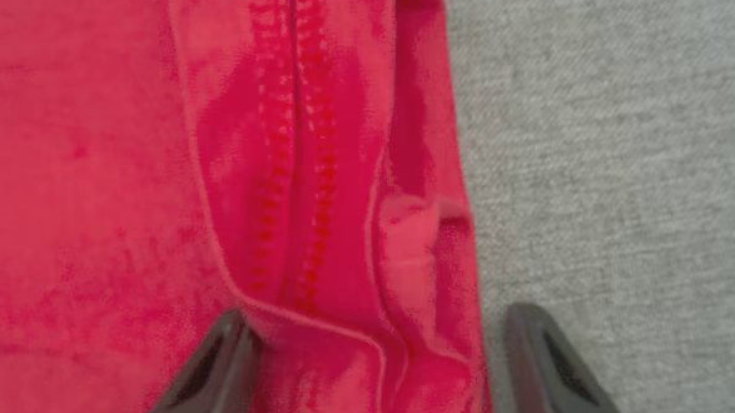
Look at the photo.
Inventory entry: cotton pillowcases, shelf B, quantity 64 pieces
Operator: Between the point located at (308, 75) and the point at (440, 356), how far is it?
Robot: 1.8 inches
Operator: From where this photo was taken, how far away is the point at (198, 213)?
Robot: 4.0 inches
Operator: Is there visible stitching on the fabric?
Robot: Yes, there are lines of stitching on the fabric.
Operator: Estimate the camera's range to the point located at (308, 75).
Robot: 3.7 inches
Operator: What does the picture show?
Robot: A folded piece of red fabric with stitching lies on a grey woven surface, with two dark gripper fingers at the bottom edge.
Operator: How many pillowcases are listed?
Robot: 64 pieces
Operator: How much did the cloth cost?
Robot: I can't tell the cloth's price from a photo.
